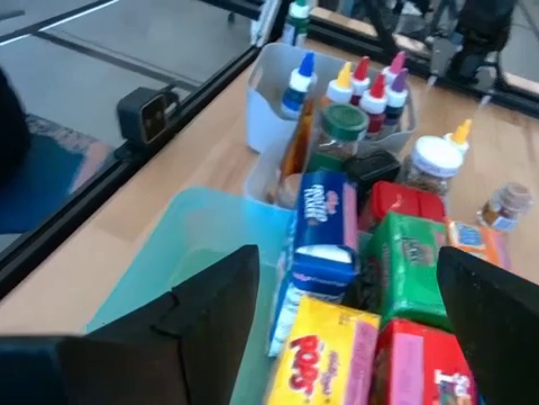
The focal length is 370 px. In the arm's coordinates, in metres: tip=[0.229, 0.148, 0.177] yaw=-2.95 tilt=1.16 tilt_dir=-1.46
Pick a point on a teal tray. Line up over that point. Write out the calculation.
Teal tray: pixel (211, 223)
Going straight down, the gripper lands at: (311, 357)
Gap right in the image ≈ -0.074 m
Gap up in the image ≈ 0.144 m
Image right, in the arm's axes = (cos(yaw), sin(yaw)) = (cos(-2.95), sin(-2.95)) = (-0.982, -0.190)
Image up, in the arm's axes = (-sin(yaw), cos(yaw)) = (0.190, -0.982)
Move = gap right × image right + gap up × image up = -0.074 × (-0.982, -0.190) + 0.144 × (0.190, -0.982) = (0.100, -0.127) m
New position = tip + move = (0.229, 0.148) + (0.100, -0.127) = (0.329, 0.021) m
Distance to move = √(0.100² + (-0.127)²) = 0.162 m
Already lined up (within 0.02 m)? 0.162 ≥ 0.02, so no
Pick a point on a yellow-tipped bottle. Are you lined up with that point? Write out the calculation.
Yellow-tipped bottle: pixel (456, 138)
Going straight down, the gripper lands at: (311, 357)
Gap right in the image ≈ 0.150 m
Gap up in the image ≈ 0.245 m
Image right, in the arm's axes = (cos(yaw), sin(yaw)) = (cos(-2.95), sin(-2.95)) = (-0.982, -0.190)
Image up, in the arm's axes = (-sin(yaw), cos(yaw)) = (0.190, -0.982)
Move = gap right × image right + gap up × image up = 0.150 × (-0.982, -0.190) + 0.245 × (0.190, -0.982) = (-0.101, -0.269) m
New position = tip + move = (0.229, 0.148) + (-0.101, -0.269) = (0.128, -0.121) m
Distance to move = √((-0.101)² + (-0.269)²) = 0.287 m
Lined up (within 0.02 m)? 0.287 ≥ 0.02, so no
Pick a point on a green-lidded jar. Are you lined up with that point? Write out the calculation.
Green-lidded jar: pixel (340, 129)
Going straight down, the gripper lands at: (311, 357)
Gap right in the image ≈ 0.025 m
Gap up in the image ≈ 0.210 m
Image right, in the arm's axes = (cos(yaw), sin(yaw)) = (cos(-2.95), sin(-2.95)) = (-0.982, -0.190)
Image up, in the arm's axes = (-sin(yaw), cos(yaw)) = (0.190, -0.982)
Move = gap right × image right + gap up × image up = 0.025 × (-0.982, -0.190) + 0.210 × (0.190, -0.982) = (0.015, -0.211) m
New position = tip + move = (0.229, 0.148) + (0.015, -0.211) = (0.244, -0.063) m
Distance to move = √(0.015² + (-0.211)²) = 0.212 m
Lined up (within 0.02 m)? 0.212 ≥ 0.02, so no
